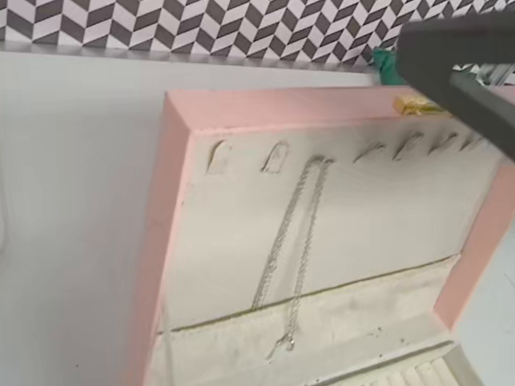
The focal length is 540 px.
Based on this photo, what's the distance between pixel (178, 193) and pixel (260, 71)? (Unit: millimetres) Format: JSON {"answer_mm": 458}
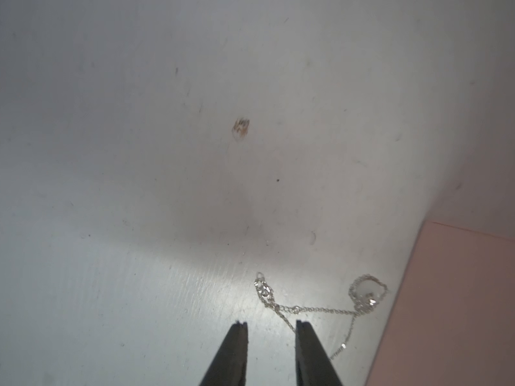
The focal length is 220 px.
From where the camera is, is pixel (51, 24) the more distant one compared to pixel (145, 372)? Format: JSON {"answer": false}
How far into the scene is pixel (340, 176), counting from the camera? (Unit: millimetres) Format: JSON {"answer_mm": 139}
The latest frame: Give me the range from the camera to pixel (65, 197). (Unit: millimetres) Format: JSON {"answer_mm": 124}
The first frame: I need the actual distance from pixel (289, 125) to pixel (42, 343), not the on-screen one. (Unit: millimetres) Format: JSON {"answer_mm": 243}
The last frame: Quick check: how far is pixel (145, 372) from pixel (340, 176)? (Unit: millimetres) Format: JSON {"answer_mm": 177}
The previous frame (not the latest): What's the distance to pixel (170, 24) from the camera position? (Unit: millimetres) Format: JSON {"answer_mm": 593}
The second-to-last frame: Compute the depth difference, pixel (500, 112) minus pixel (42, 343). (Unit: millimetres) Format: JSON {"answer_mm": -219}
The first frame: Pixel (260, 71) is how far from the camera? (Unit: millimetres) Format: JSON {"answer_mm": 645}
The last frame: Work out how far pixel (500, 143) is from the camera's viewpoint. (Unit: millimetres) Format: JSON {"answer_mm": 147}
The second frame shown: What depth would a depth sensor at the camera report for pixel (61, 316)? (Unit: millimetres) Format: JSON {"answer_mm": 130}
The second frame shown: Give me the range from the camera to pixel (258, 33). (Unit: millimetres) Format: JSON {"answer_mm": 128}
